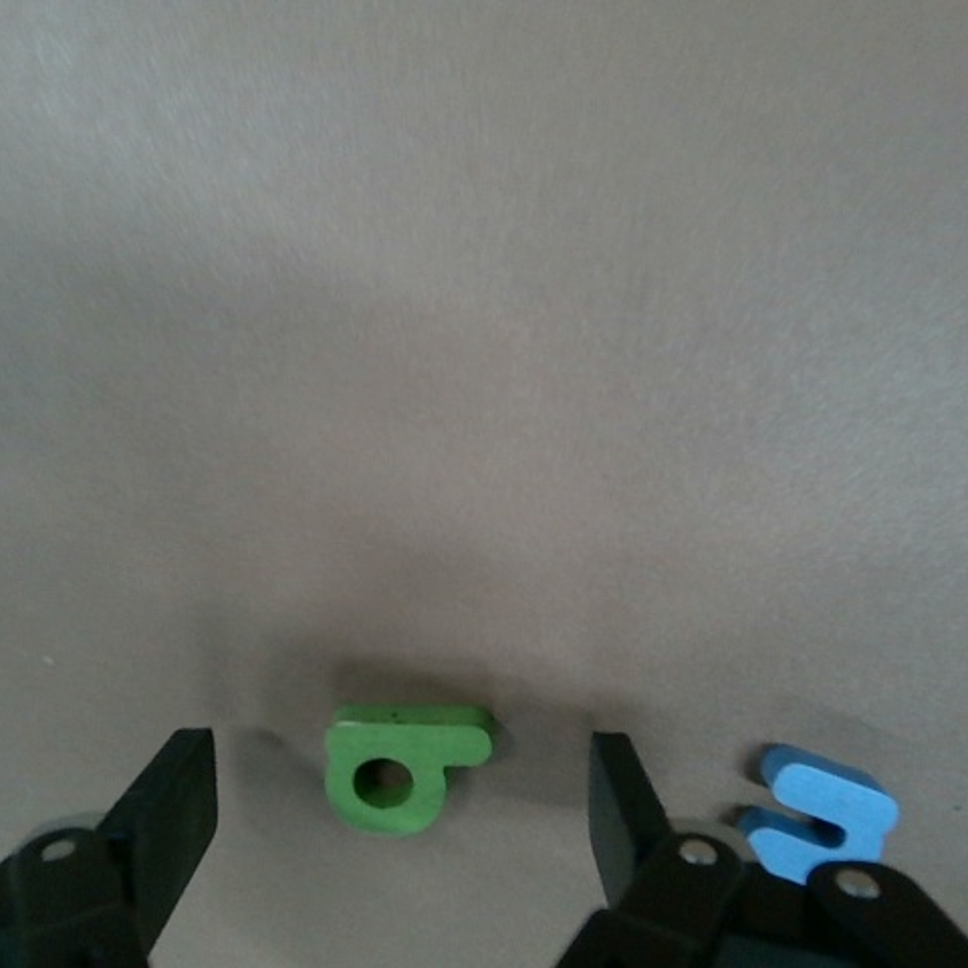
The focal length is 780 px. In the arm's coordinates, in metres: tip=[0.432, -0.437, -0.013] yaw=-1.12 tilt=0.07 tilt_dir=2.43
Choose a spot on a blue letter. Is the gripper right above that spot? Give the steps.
Blue letter: pixel (823, 813)
Going straight down, the gripper lands at: (400, 788)
Error right in the image ≈ 0.081 m
Error up in the image ≈ 0.004 m
Image right, in the arm's axes = (cos(yaw), sin(yaw)) = (cos(-1.12), sin(-1.12)) = (0.436, -0.900)
Image up, in the arm's axes = (-sin(yaw), cos(yaw)) = (0.900, 0.436)
Move = error right · image right + error up · image up = 0.081 · (0.436, -0.900) + 0.004 · (0.900, 0.436) = (0.039, -0.071) m
Goal = tip + move = (0.432, -0.437) + (0.039, -0.071) = (0.471, -0.508) m
Distance to move = √(0.039² + (-0.071)²) = 0.081 m
Lined up (within 0.02 m)? 0.081 ≥ 0.02, so no
